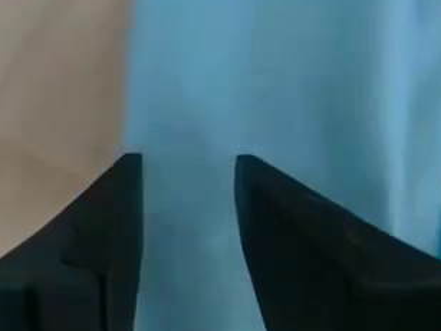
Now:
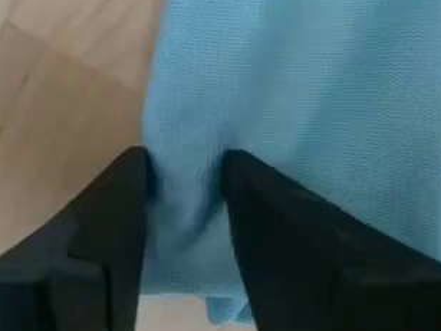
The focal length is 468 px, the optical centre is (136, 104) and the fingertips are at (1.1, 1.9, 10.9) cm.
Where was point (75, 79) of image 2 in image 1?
[37, 173]
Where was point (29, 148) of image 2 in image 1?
out of view
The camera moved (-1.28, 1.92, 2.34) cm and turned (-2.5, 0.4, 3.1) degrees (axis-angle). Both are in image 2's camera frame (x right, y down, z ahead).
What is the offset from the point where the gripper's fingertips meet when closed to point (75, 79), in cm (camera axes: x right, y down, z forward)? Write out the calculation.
Match in image 1: (37, 173)
Lens distortion: small
Without the rotation = (37, 173) rotated by (2.5, -0.4, -3.1) degrees = (37, 158)
Parallax in y = 158 - 79 = 79 px
Pixels from centre = 158 - 104 = 54 px
Depth = (focal length * move down - pixels from centre * move ahead) / parallax = (468 * 1.92 - 54 * 2.34) / 79 = (898.56 - 126.36) / 79 = 772.2 / 79 = 9.8 cm
Right of the camera = (x - centre x) * depth / focal length = (75 - 136) * 9.8 / 468 = -1.3 cm
Down from the camera = (y - centre y) * depth / focal length = (79 - 104) * 9.8 / 468 = -0.5 cm
From the fingertips = (right, down, depth) - fingertips = (-1.3, -0.5, 9.8) - (1.1, 1.9, 10.9) = (-2.4, -2.4, -1.1) cm
If I closed now, would that point be between the fingertips? no
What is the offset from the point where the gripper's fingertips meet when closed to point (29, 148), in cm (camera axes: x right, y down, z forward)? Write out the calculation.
Match in image 1: out of view, so can't triangulate
Depth: about 9.8 cm
Right of the camera = (x - centre x) * depth / focal length = (29 - 136) * 9.8 / 468 = -2.2 cm
Down from the camera = (y - centre y) * depth / focal length = (148 - 104) * 9.8 / 468 = 0.9 cm
From the fingertips = (right, down, depth) - fingertips = (-2.2, 0.9, 9.8) - (1.1, 1.9, 10.9) = (-3.3, -1.0, -1.1) cm
If I closed now, would that point be between the fingertips? maybe
